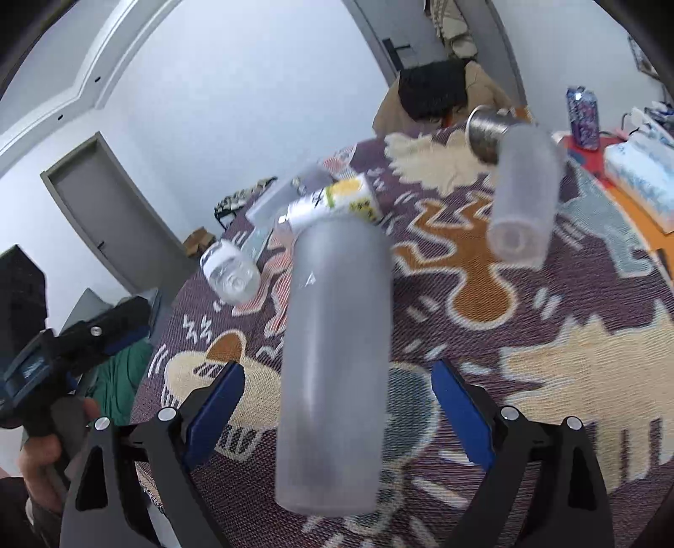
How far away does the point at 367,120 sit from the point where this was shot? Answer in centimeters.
about 144.1 cm

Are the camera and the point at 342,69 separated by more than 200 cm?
no

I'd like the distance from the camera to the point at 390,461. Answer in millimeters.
about 135 mm

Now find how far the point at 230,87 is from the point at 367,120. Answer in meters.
about 1.035 m

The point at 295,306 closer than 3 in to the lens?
no

